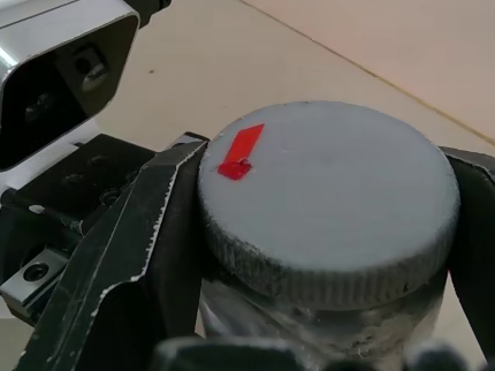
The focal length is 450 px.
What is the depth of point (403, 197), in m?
0.078
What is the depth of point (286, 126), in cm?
9.5
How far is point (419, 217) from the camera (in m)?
0.075
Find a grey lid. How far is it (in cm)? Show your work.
Pixel: (339, 218)
Edges: (203, 205), (458, 205)
Size in the image = 458 - 203 = 255 px
Real size ≈ 4.4 cm
Distance = focal length * real size / size in the image = 450 * 4.4 / 255 = 7.8 cm
